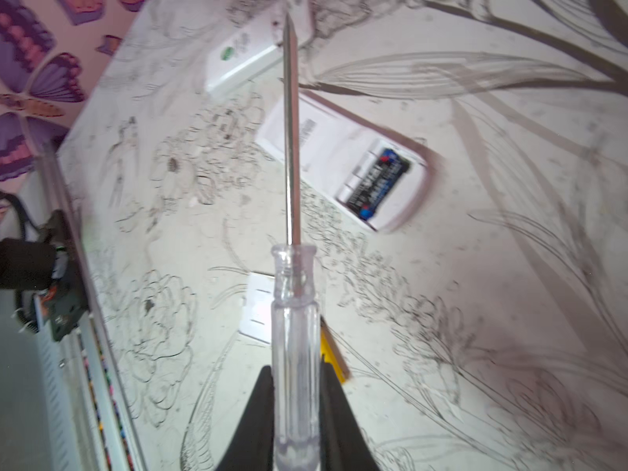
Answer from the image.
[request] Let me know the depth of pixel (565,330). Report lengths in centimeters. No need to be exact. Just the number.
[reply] 14
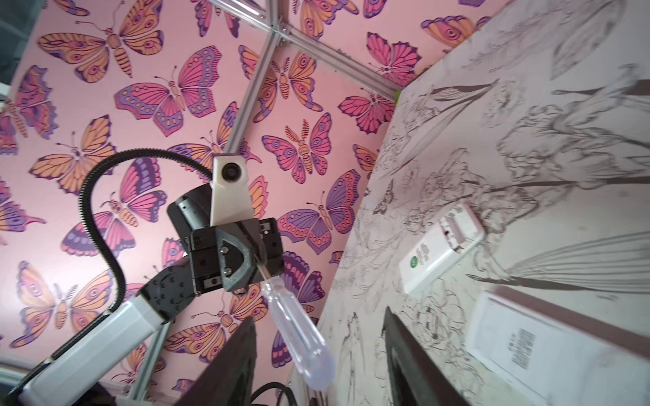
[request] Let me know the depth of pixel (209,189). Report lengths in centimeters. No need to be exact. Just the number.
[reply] 33
